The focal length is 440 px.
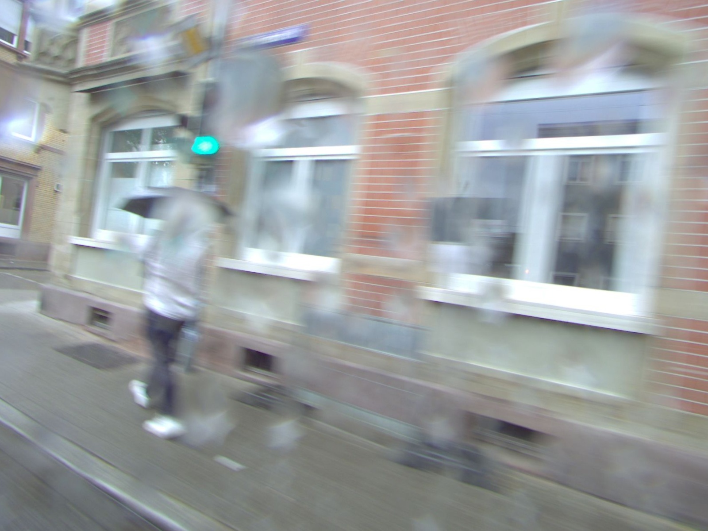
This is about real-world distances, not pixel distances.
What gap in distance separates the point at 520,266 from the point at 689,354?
1.83 metres

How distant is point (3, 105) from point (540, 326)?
2268cm

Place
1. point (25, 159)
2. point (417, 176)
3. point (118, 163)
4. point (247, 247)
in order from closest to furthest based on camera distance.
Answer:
1. point (417, 176)
2. point (247, 247)
3. point (118, 163)
4. point (25, 159)

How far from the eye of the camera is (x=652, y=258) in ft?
10.2

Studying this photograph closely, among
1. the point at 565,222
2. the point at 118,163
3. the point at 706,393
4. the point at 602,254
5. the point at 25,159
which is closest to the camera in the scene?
the point at 706,393

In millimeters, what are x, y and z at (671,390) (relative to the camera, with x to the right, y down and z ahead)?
(2169, 821, 2878)

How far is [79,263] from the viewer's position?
6926 mm

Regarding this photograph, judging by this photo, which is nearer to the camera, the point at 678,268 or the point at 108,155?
the point at 678,268

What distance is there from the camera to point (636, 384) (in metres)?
3.00

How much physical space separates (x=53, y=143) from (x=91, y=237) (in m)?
16.3

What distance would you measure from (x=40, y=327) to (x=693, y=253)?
25.7 ft

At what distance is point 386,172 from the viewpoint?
4.21 metres

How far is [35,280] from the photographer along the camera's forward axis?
43.6ft

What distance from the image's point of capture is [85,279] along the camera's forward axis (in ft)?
22.3

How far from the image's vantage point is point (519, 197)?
8.19 meters

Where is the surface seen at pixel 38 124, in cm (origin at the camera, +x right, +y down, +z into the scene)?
(-1350, -583, 1946)

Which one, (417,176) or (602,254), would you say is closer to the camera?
(602,254)

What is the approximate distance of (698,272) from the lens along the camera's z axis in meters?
2.88

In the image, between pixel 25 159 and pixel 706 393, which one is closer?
pixel 706 393

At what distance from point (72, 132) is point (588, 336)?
7.97 meters

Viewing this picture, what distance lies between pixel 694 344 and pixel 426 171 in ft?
7.92

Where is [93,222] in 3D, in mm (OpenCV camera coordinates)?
(-4197, -659, 7235)

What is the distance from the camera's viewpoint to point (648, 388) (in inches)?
115
